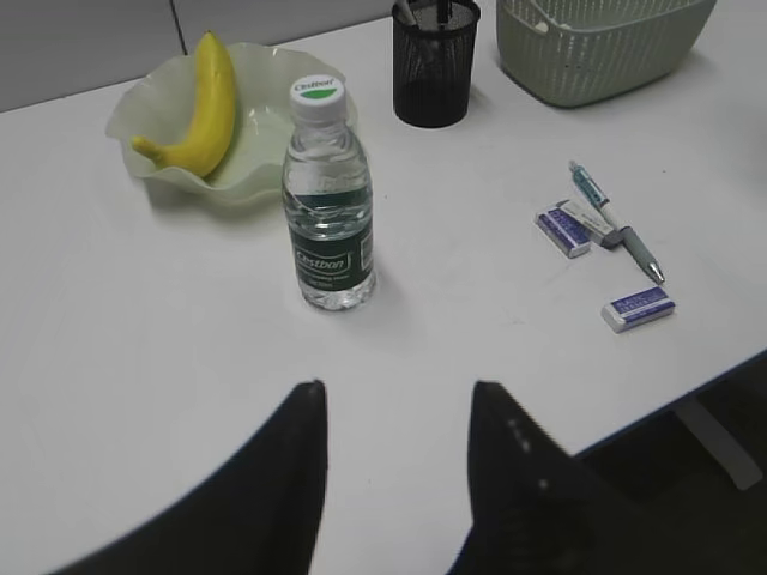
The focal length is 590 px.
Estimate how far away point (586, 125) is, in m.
0.584
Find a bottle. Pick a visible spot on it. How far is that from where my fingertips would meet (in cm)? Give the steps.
Where the fingertips would meet: pixel (397, 439), depth ≈ 12.0 cm
Bottle: pixel (326, 198), depth ≈ 35.8 cm
Forward = object depth − fingertip depth = 35.8 − 12.0 = 23.8 cm
Right of the fingertips ≈ -3.8 cm
Down from the fingertips ≈ -7.6 cm
Total distance = √(forward² + right² + down²) = √(23.8² + (-3.8)² + (-7.6)²) = 25.3 cm
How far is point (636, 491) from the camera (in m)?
1.015
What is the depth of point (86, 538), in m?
0.334
